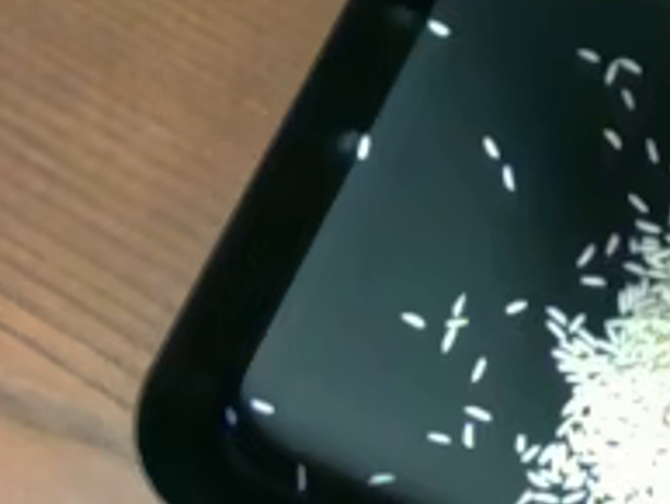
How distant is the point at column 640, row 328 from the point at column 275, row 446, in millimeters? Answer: roughly 99 mm
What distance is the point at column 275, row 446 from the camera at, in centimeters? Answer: It's about 30.4 cm away.
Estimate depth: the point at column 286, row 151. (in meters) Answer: 0.289 m, roughly.
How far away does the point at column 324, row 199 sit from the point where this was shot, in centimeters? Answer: Somewhere near 30.8 cm.
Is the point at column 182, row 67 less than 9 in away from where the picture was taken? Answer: No
